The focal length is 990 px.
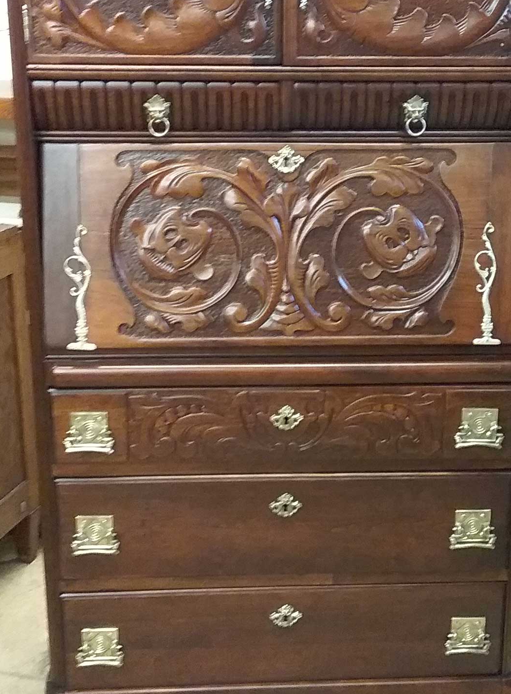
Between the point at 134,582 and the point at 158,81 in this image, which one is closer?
the point at 158,81

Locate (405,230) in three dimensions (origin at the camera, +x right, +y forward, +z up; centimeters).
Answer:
(21, 137, 16)

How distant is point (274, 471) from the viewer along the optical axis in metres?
1.49

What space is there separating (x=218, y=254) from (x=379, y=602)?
0.60m

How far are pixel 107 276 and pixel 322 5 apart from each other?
18.3 inches

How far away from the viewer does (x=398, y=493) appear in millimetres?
1508

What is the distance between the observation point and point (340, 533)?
1.53 meters

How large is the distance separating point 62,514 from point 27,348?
599 millimetres

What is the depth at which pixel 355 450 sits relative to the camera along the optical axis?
4.85 feet

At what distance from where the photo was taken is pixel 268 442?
1471mm

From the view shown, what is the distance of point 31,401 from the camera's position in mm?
2093

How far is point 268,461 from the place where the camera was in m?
1.49

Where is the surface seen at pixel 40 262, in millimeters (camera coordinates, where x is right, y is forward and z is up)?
(-293, 1362, 116)

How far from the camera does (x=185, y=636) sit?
1.58 meters

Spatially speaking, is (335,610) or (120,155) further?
(335,610)

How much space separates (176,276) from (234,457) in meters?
0.29

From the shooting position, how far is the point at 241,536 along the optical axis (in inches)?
60.0

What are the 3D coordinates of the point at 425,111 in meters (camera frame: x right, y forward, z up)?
(0.23, 1.31, 0.32)

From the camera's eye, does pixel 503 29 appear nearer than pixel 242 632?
Yes

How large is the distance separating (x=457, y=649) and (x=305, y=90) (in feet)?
2.96

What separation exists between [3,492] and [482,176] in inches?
47.2
